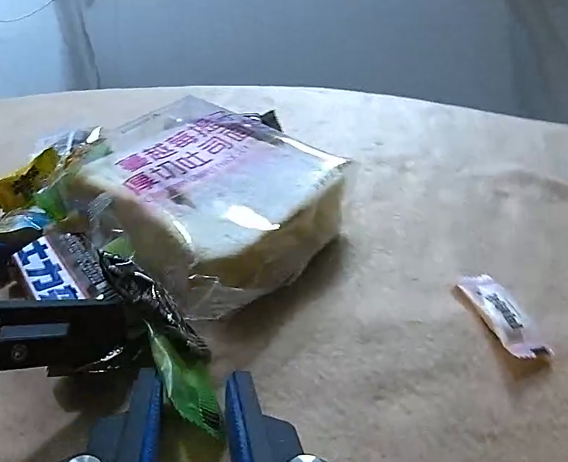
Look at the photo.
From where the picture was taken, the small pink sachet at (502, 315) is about 0.148 metres away.
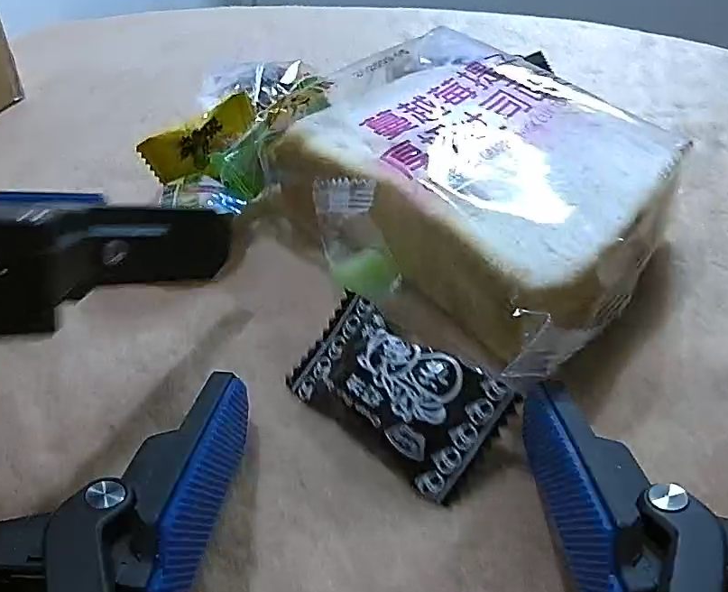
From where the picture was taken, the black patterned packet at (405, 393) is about 0.119 metres away.
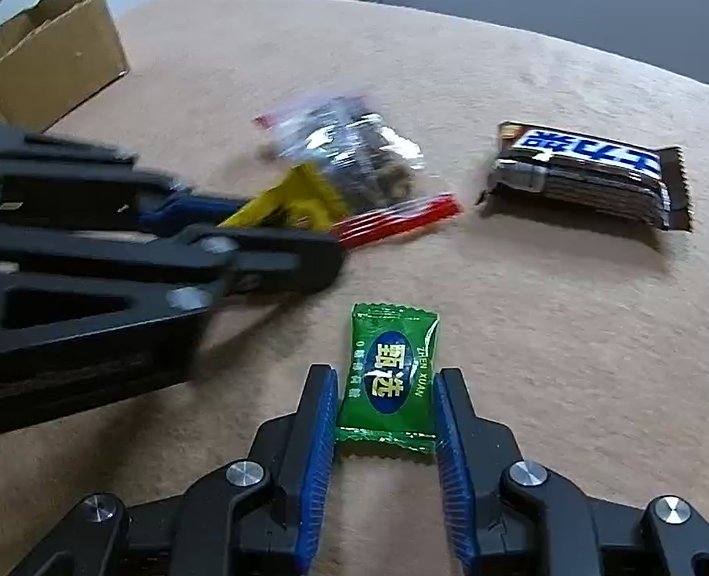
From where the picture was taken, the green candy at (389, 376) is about 0.128 metres away.
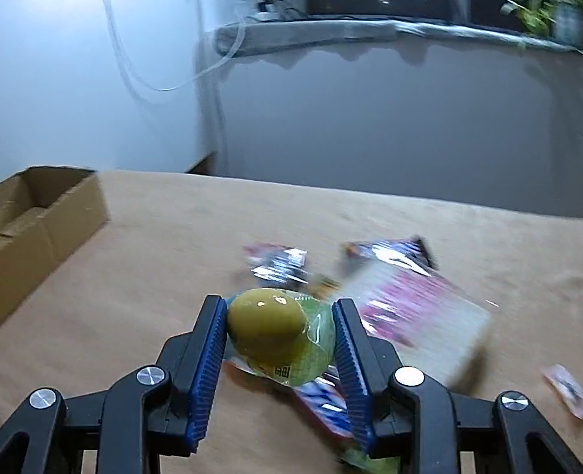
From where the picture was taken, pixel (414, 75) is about 0.692 metres away.
